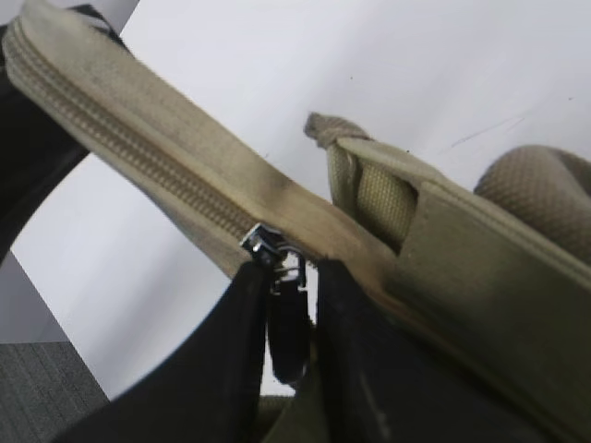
the spot at pixel (x=487, y=245) depth (from camera) (inches) = 4.0
which nearer the spot at pixel (x=35, y=245) or the spot at pixel (x=549, y=89) = spot at pixel (x=549, y=89)
the spot at pixel (x=464, y=343) range from camera (inches) = 4.5
far object the spot at pixel (x=286, y=223) vs the spot at pixel (x=404, y=48) = spot at pixel (x=404, y=48)
